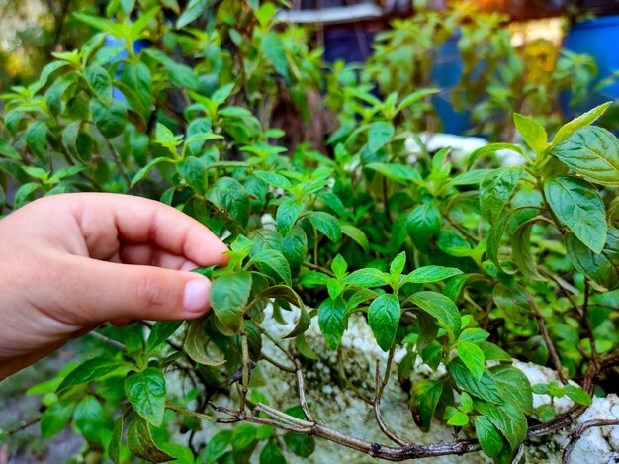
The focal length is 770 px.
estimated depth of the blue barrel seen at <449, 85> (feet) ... 9
